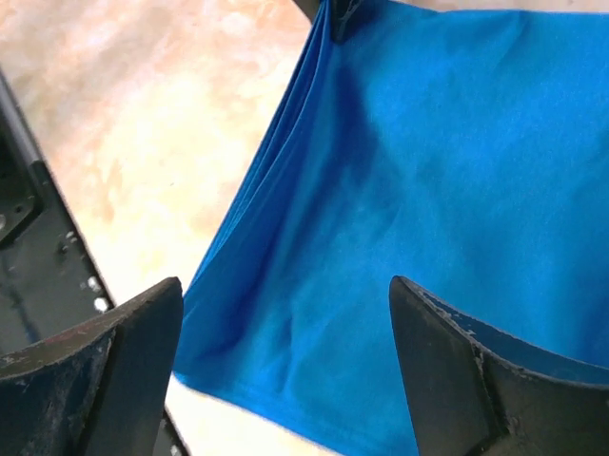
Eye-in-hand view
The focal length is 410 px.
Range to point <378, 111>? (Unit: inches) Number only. 9.4
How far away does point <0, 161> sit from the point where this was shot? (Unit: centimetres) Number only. 32.9
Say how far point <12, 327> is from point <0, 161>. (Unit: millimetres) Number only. 139
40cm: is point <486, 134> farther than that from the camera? No
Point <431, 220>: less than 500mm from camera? Yes
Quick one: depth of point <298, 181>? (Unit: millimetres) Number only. 239
